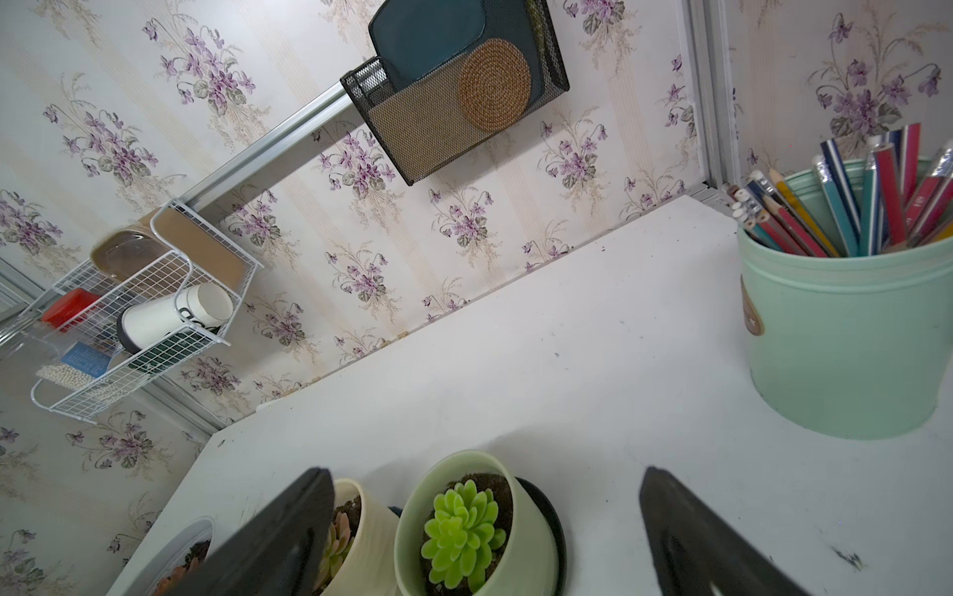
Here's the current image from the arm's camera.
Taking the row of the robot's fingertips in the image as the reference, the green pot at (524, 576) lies below it.
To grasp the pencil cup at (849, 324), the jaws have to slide right.
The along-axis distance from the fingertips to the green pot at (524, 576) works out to 6 cm.
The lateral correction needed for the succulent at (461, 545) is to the left.
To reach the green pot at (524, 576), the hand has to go right.
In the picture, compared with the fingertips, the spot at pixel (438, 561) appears lower.
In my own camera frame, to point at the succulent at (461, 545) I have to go down.
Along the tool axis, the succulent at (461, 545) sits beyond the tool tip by 7 cm.
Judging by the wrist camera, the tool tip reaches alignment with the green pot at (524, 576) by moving down.
